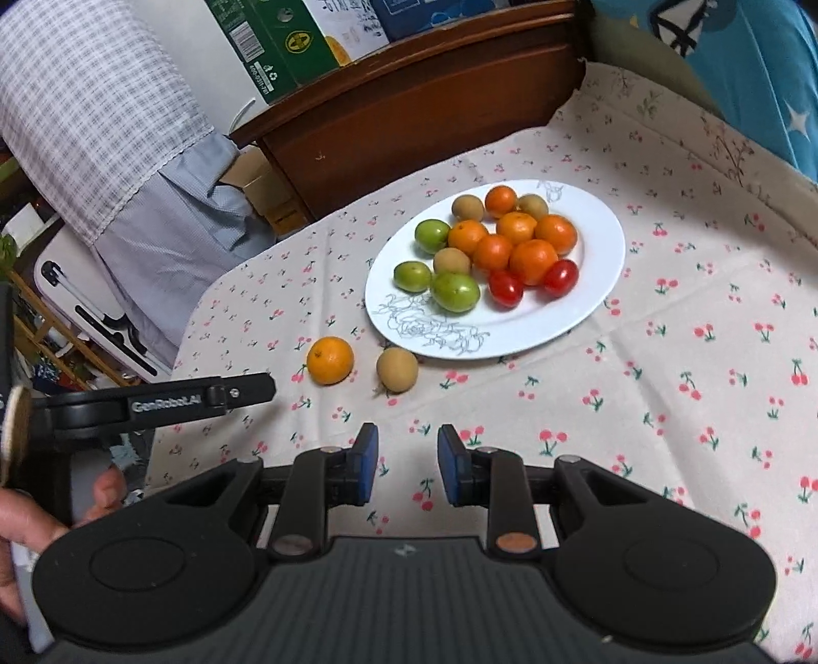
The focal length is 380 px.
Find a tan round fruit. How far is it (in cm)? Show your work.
Pixel: (396, 367)
Opposite edges: (397, 347), (397, 393)
Size in pixels = 393 − 347 = 46 px
Physical size ≈ 2.9 cm
Distance from the camera = focal length × physical size ÷ size in pixels = 380 × 2.9 ÷ 46 = 24.0 cm
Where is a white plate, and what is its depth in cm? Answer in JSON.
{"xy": [410, 321], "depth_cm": 26.5}
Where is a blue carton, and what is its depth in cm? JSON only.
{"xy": [402, 19], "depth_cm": 49.6}
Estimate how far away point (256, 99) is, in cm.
73.4
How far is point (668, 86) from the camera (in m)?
0.215
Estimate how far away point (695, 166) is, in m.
0.223
